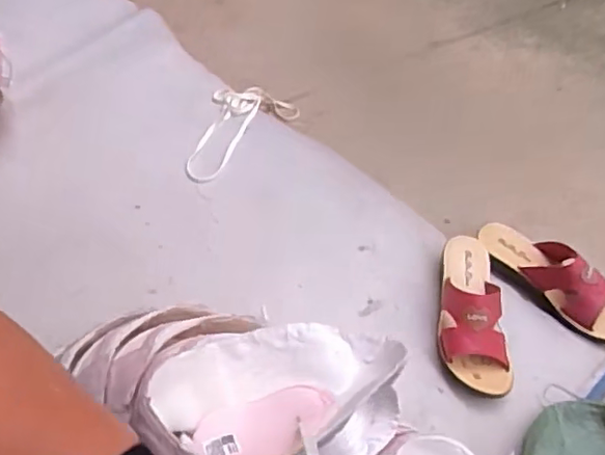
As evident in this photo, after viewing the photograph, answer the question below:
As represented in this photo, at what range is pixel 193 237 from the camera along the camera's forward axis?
935 millimetres

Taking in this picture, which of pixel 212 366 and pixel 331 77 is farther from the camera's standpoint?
pixel 331 77

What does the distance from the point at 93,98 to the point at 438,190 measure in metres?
0.600

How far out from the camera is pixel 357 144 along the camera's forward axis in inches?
41.88

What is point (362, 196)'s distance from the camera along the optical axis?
985 millimetres

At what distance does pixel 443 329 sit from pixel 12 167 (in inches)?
27.69

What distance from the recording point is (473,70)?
121.9 cm

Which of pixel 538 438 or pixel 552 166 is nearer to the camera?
pixel 538 438

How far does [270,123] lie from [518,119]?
440 mm

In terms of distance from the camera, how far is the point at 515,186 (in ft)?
3.245

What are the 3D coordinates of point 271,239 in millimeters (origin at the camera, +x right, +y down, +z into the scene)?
(-47, 18, 940)

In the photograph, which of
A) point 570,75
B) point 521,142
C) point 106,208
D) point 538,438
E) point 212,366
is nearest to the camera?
point 212,366

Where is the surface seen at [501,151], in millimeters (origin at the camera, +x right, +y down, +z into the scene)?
(335, -128, 1054)

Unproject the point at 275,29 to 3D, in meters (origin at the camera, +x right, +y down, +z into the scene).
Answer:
(-0.052, -0.383, 1.210)

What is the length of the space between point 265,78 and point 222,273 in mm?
421

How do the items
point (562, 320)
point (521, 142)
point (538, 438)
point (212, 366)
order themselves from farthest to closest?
point (521, 142) > point (562, 320) > point (538, 438) > point (212, 366)

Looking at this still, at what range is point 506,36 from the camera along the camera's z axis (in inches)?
50.51

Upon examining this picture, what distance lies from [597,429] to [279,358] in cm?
46.9

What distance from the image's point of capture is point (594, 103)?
1.161m

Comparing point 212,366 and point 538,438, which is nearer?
point 212,366

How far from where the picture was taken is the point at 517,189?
0.987 metres

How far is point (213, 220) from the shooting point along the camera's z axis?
95.6 cm

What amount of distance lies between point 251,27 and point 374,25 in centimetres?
25.3
